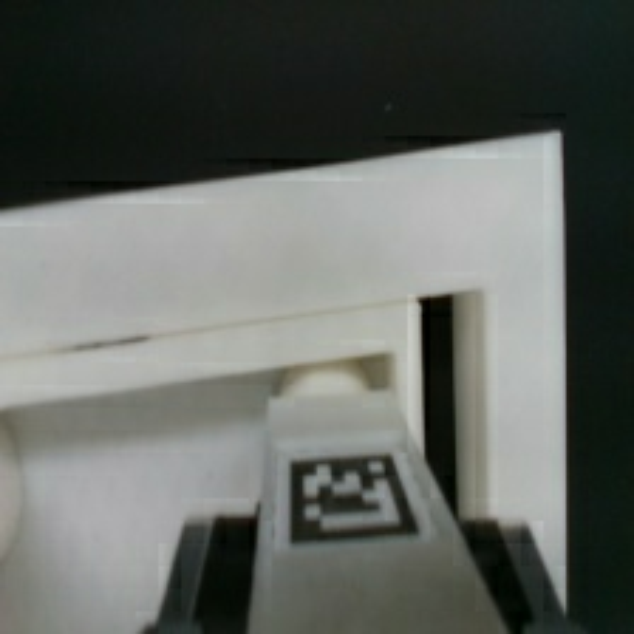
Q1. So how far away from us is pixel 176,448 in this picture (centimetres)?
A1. approx. 14 centimeters

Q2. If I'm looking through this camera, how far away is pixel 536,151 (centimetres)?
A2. approx. 10 centimeters

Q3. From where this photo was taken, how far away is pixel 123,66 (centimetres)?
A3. approx. 13 centimeters

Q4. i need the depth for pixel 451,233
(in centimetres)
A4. approx. 11 centimeters

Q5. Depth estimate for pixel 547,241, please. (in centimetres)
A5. approx. 11 centimeters

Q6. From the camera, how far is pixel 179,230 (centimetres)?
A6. approx. 11 centimeters

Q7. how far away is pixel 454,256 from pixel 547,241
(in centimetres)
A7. approx. 2 centimeters

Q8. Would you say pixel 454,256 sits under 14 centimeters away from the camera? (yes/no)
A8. yes

